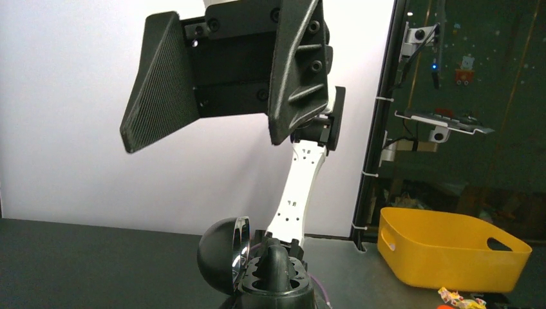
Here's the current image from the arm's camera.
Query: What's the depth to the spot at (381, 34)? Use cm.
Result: ~70 cm.
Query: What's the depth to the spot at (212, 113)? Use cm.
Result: ~19 cm.
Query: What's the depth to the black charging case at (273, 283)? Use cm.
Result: ~8 cm.
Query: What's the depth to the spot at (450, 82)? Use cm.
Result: ~237 cm.
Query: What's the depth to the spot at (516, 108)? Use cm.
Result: ~241 cm.
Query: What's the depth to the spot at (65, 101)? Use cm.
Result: ~69 cm.
